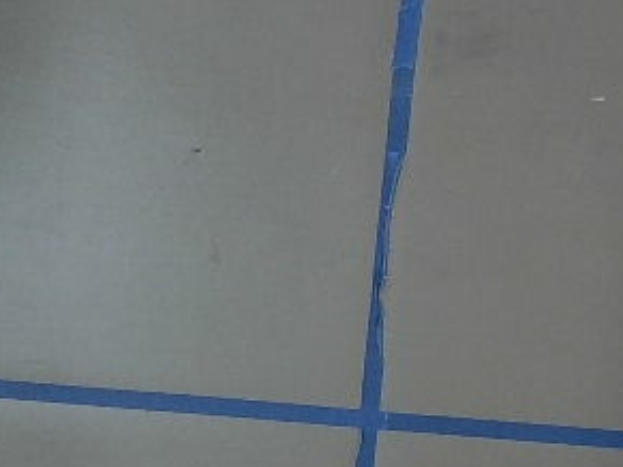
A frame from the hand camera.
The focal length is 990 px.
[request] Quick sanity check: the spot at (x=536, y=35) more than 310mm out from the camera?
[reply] yes
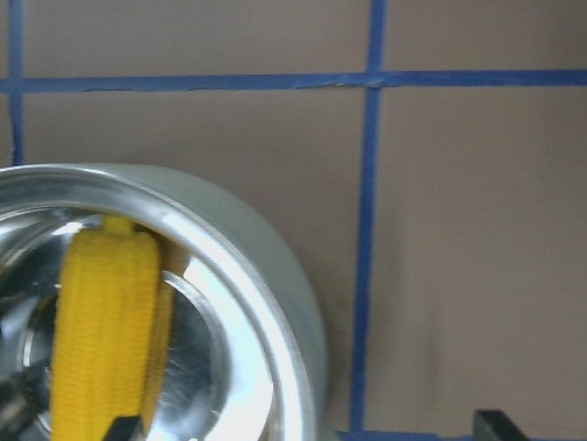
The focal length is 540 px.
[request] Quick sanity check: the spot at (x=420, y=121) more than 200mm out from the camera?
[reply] yes
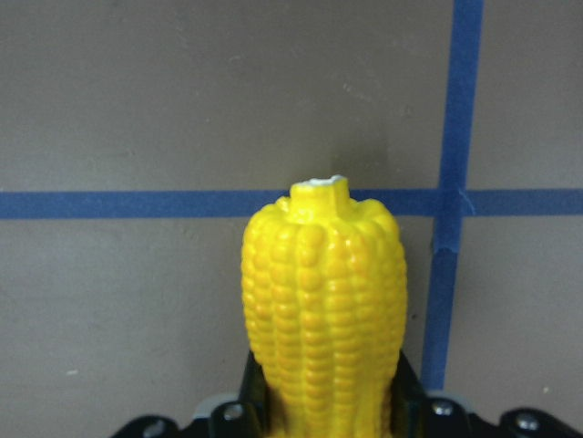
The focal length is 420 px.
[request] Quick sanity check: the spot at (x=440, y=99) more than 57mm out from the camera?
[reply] yes
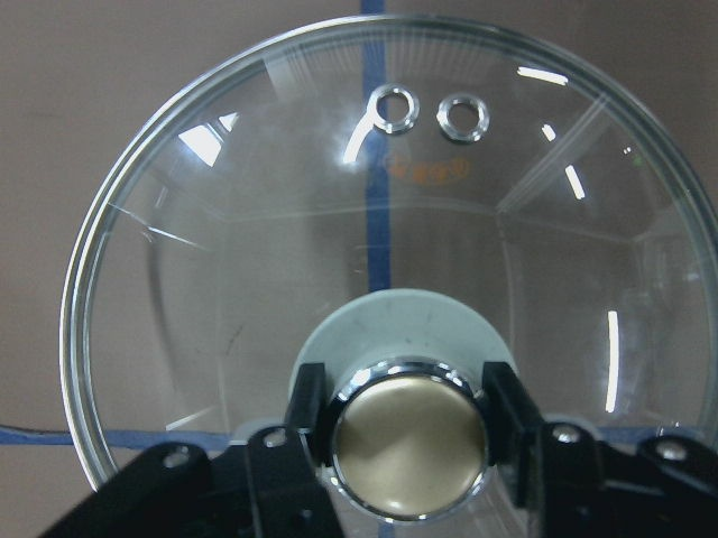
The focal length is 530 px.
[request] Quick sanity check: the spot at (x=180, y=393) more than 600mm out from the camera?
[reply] no
